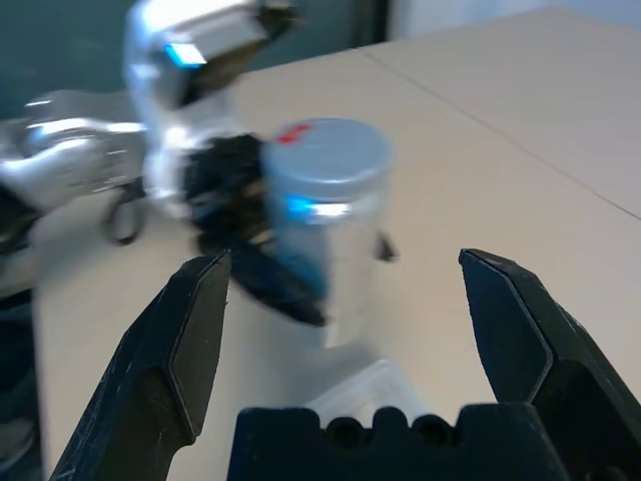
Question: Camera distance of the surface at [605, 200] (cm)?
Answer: 46.3 cm

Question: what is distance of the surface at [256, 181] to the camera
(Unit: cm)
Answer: 21.7 cm

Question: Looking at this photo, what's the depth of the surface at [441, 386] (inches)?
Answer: 12.2 in

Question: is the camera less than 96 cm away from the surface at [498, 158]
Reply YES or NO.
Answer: YES

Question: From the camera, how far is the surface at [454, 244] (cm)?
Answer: 42.3 cm

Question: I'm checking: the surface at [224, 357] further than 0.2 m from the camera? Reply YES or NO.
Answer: YES

